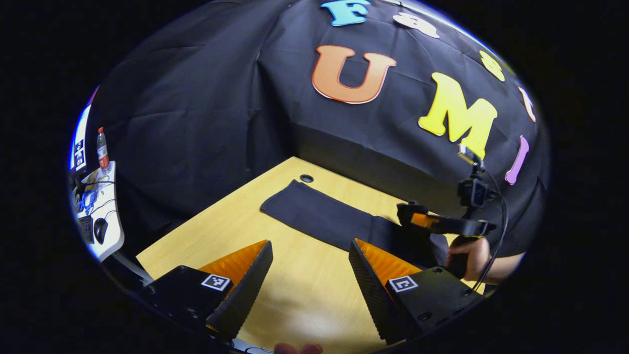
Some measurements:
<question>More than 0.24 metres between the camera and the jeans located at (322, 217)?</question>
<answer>yes</answer>
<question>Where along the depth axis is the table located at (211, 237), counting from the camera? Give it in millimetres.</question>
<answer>The camera is 279 millimetres from the table located at (211, 237).</answer>
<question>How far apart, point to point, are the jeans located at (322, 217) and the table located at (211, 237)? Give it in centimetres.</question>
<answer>Roughly 29 centimetres in a straight line.</answer>
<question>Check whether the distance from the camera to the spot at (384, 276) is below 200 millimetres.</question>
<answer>yes</answer>
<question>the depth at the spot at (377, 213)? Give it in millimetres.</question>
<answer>Close to 503 millimetres.</answer>
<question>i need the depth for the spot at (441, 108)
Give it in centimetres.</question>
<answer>It's 39 centimetres away.</answer>
